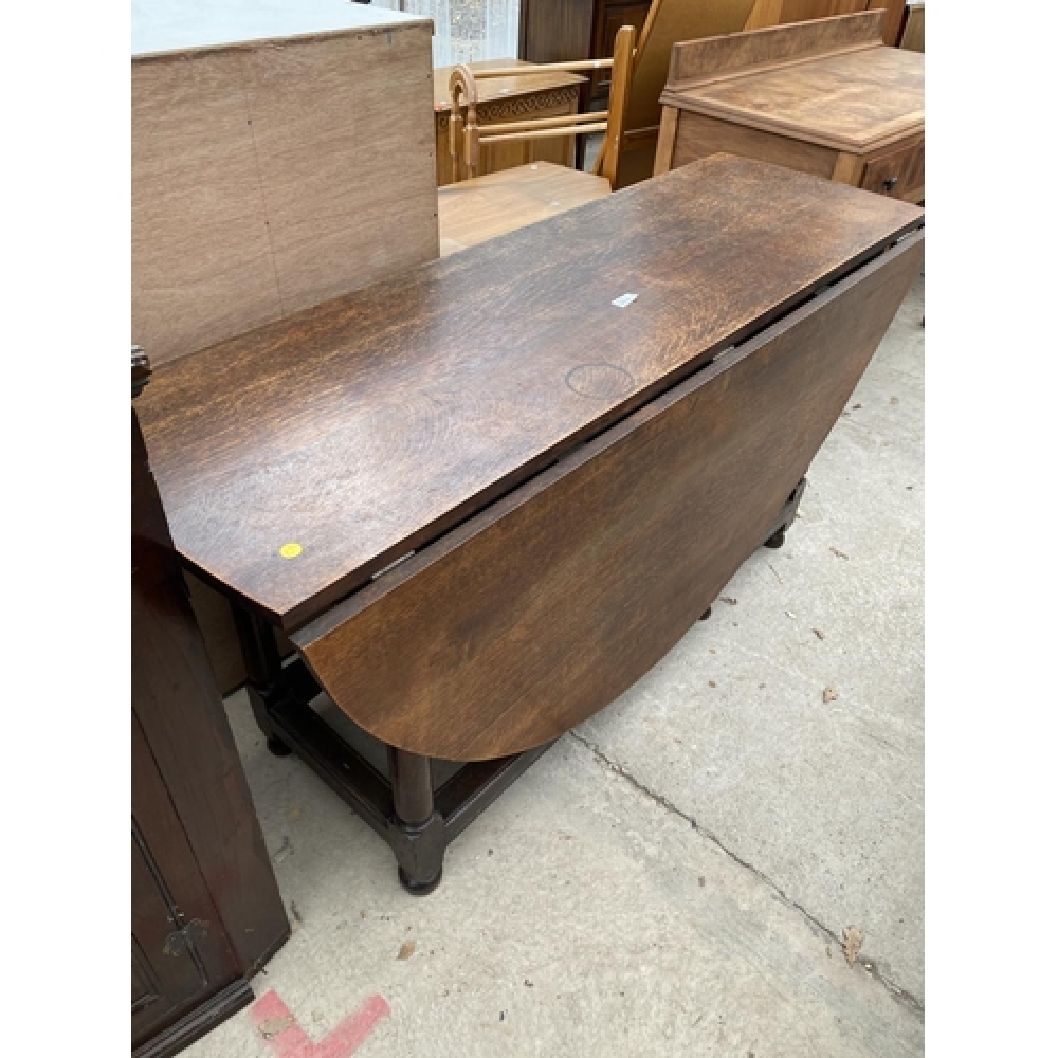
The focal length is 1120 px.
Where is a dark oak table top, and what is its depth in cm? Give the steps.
Pixel: (475, 373)
Edges: (170, 519), (913, 208)
Size in pixels = √((913 − 170)² + (519 − 208)²) = 805 px
True size ≈ 122.0 cm
Distance = focal length × true size ÷ size in pixels = 1120 × 122.0 ÷ 805 = 169.7 cm
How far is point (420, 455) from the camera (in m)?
1.547
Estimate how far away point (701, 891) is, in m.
2.045
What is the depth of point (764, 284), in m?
1.985
